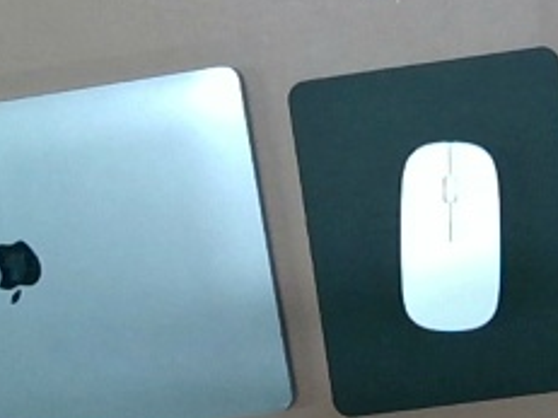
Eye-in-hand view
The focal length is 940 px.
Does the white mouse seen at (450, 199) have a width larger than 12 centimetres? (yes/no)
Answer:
No
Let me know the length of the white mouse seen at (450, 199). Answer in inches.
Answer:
4.4 inches
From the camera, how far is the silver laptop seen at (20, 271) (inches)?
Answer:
22.5 inches
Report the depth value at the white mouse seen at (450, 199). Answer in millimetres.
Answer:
546 millimetres
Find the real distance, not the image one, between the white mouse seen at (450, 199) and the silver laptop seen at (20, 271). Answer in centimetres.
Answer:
26.6 centimetres
